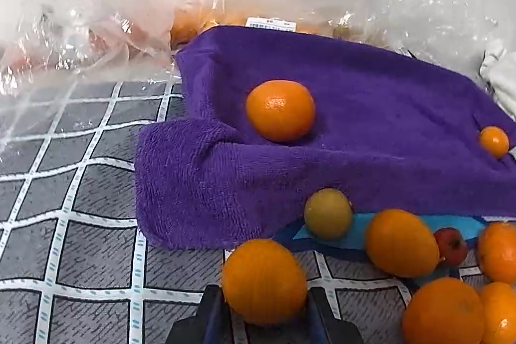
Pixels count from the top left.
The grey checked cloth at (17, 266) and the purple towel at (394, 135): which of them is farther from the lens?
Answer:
the purple towel
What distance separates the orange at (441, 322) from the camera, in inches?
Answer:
4.1 inches
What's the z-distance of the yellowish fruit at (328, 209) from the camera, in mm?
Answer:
141 millimetres
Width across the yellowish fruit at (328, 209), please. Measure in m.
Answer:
0.024 metres
